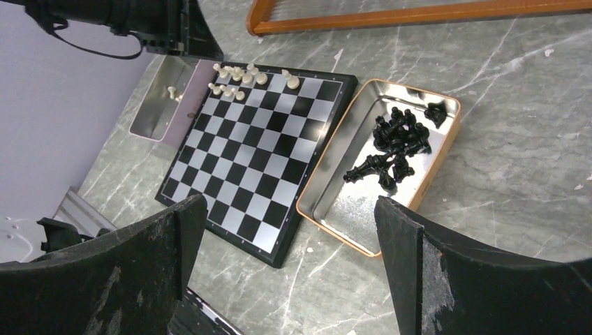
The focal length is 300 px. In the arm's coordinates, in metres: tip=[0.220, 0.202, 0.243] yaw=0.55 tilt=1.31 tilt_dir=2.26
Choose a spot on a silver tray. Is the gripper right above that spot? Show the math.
Silver tray: pixel (336, 202)
Spot straight below the gripper: (388, 256)
Gap right in the image: about -0.059 m
Gap up in the image: about 0.070 m
Image right, in the arm's axes = (cos(yaw), sin(yaw)) = (cos(0.55), sin(0.55)) = (0.853, 0.523)
Image up, in the arm's axes = (-sin(yaw), cos(yaw)) = (-0.523, 0.853)
Move = gap right * image right + gap up * image up = -0.059 * (0.853, 0.523) + 0.070 * (-0.523, 0.853) = (-0.087, 0.029) m
New position = tip + move = (0.220, 0.202) + (-0.087, 0.029) = (0.133, 0.231) m
Length of the move = sqrt((-0.087)^2 + 0.029^2) = 0.092 m
Lined up (within 0.02 m)? 0.092 >= 0.02, so no
